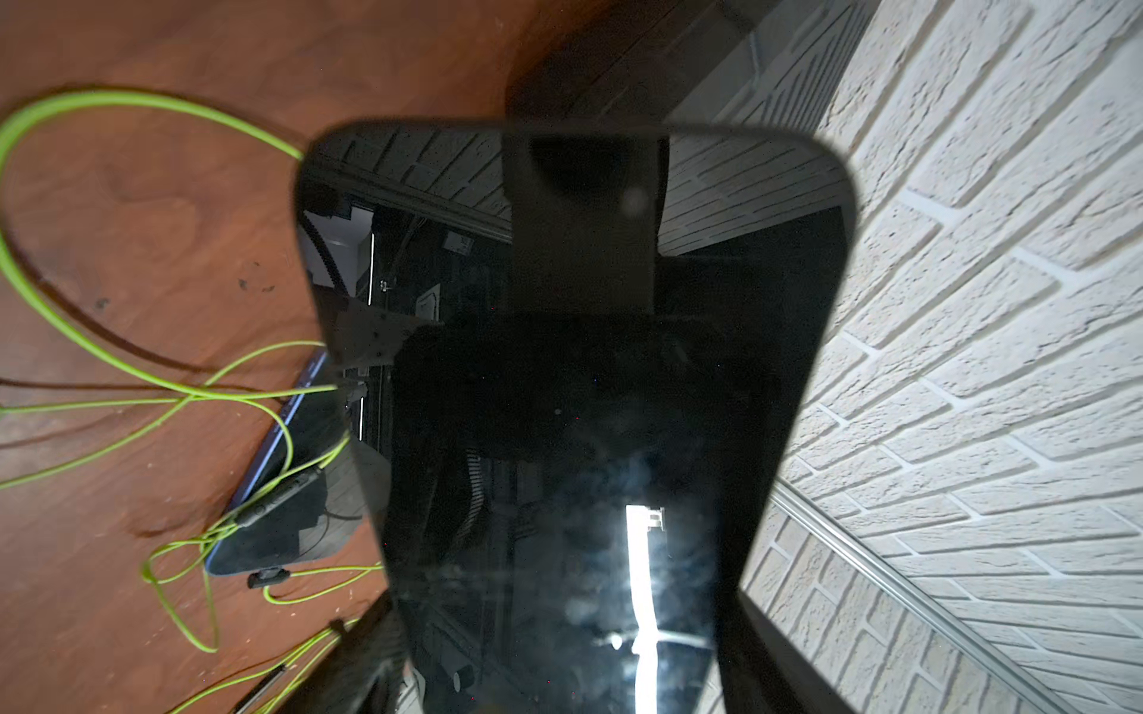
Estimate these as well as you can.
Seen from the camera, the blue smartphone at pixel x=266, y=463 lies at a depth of 181 millimeters.
